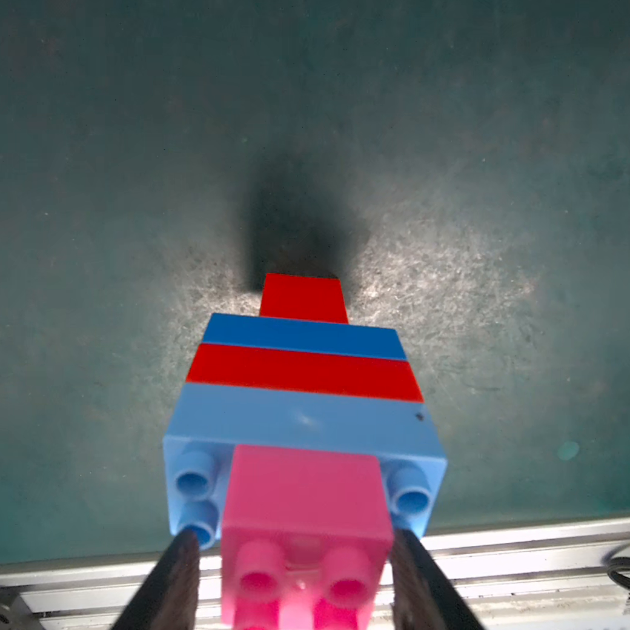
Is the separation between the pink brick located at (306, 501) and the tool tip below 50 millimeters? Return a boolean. true
